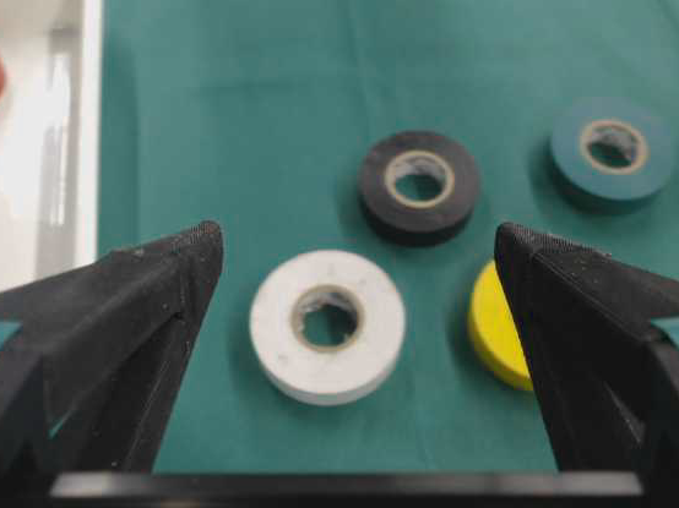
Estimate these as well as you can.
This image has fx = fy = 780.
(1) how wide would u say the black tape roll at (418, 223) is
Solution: 6.5 cm
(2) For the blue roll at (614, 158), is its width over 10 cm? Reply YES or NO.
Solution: NO
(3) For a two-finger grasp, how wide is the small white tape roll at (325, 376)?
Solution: 7.6 cm
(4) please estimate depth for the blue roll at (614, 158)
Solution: 46.6 cm
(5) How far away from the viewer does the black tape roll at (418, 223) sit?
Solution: 41.9 cm
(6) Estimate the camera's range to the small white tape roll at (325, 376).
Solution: 37.5 cm
